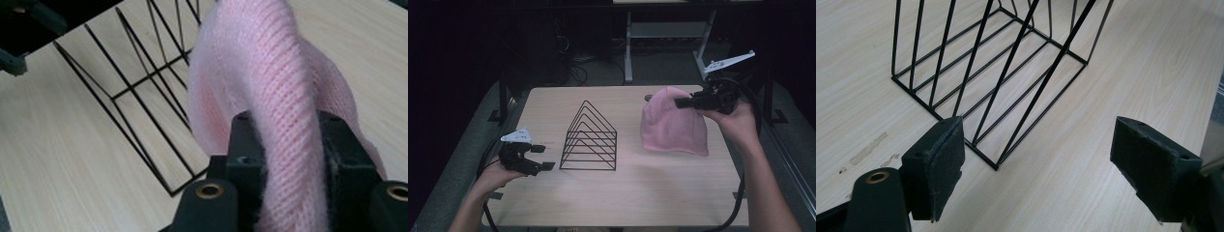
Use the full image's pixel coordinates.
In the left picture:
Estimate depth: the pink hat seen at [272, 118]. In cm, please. 7.9cm.
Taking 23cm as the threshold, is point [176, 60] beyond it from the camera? Yes.
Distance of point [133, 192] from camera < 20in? Yes.
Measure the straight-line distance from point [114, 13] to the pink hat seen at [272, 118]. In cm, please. 61.1cm.
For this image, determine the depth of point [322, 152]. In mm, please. 78mm.
